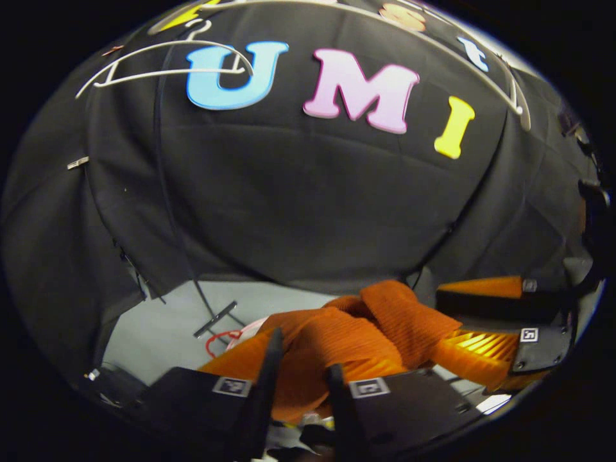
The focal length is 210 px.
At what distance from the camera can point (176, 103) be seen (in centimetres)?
43.5

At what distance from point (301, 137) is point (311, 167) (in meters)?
0.114

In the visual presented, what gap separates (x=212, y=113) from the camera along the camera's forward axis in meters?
0.483

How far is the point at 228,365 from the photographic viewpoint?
0.078 m

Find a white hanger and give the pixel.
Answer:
(163, 56)

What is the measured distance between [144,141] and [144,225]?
45.5 cm

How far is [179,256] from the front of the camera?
3.134 ft

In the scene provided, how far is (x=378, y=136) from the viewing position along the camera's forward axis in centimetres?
54.4

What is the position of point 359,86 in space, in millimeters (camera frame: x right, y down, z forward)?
(152, -482, 444)

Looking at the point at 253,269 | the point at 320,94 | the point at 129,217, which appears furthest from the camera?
the point at 253,269

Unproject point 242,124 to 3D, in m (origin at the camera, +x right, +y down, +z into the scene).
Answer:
(-0.193, -0.365, 0.516)

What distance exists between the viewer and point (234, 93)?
0.435 m

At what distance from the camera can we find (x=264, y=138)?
1.802 ft

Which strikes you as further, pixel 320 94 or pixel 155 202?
pixel 155 202

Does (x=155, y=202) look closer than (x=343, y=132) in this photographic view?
No

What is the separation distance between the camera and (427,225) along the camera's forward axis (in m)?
0.746

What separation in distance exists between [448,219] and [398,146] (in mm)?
418

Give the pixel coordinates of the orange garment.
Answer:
[394,314]

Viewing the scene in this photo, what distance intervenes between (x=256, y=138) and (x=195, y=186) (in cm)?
32.5
